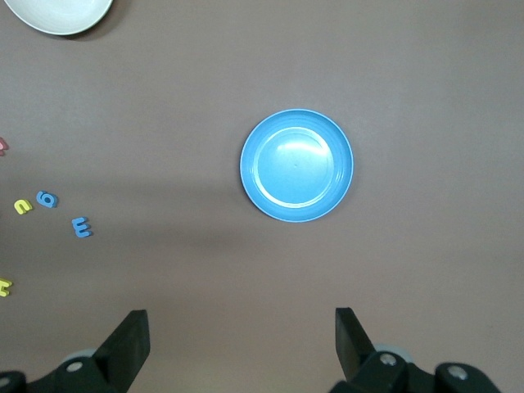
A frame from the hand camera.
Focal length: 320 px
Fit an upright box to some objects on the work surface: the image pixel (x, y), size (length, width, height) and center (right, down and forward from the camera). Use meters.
blue plate: [296, 165]; [0.193, 0.191, 0.019]; [0.062, -0.054, 0.566] m

